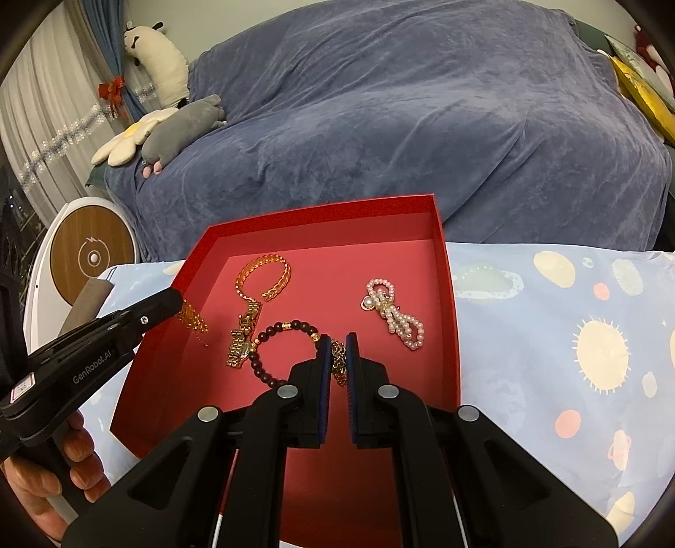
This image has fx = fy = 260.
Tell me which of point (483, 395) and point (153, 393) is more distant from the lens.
point (153, 393)
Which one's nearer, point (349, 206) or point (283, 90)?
point (349, 206)
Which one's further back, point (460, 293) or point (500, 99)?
point (500, 99)
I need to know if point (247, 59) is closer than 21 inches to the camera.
nope
